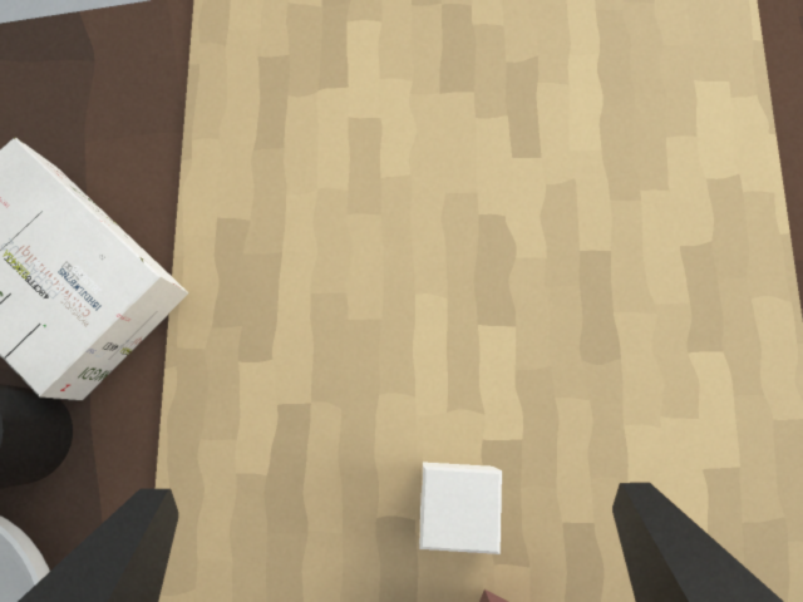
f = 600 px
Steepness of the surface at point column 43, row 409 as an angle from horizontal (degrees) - 88 deg
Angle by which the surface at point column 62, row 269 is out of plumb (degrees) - 90 deg
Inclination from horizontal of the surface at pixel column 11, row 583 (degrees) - 0 deg
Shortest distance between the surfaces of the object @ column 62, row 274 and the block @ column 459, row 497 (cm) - 13.7 centimeters
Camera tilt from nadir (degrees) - 12 deg
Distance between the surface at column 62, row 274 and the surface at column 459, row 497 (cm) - 19.2 centimeters
